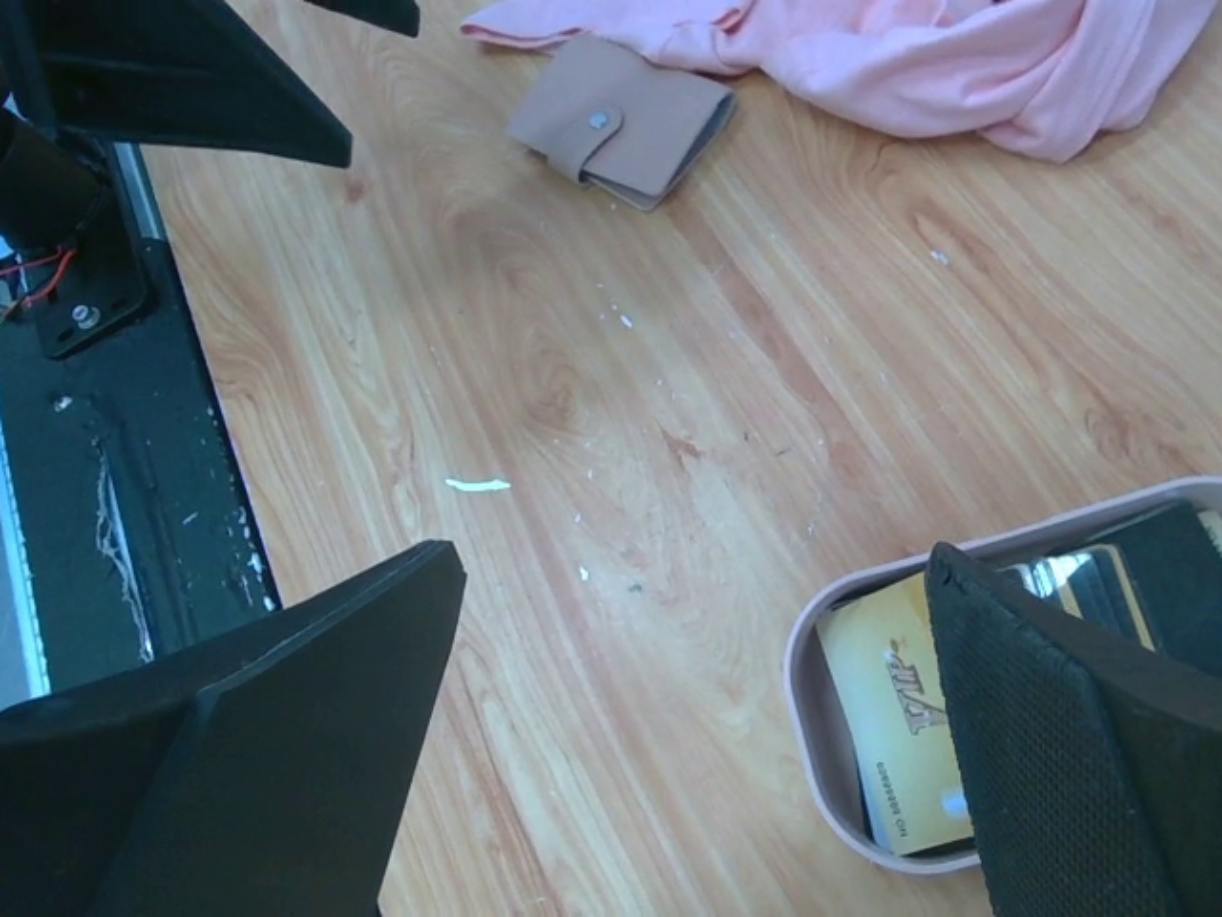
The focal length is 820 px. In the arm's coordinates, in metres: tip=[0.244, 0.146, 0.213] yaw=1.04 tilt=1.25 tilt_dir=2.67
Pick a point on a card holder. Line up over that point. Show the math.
Card holder: pixel (619, 119)
Spot straight below the gripper: (780, 683)
Gap right in the picture ≈ -0.074 m
Gap up in the picture ≈ 0.279 m
Picture right, in the arm's axes = (cos(yaw), sin(yaw)) = (cos(1.04), sin(1.04)) = (0.506, 0.862)
Picture up, in the arm's axes = (-sin(yaw), cos(yaw)) = (-0.862, 0.506)
Move = gap right × picture right + gap up × picture up = -0.074 × (0.506, 0.862) + 0.279 × (-0.862, 0.506) = (-0.278, 0.077) m
Goal = tip + move = (0.244, 0.146) + (-0.278, 0.077) = (-0.034, 0.223) m
Length of the move = √((-0.278)² + 0.077²) = 0.288 m
Lined up before moving (within 0.02 m)? 0.288 ≥ 0.02, so no
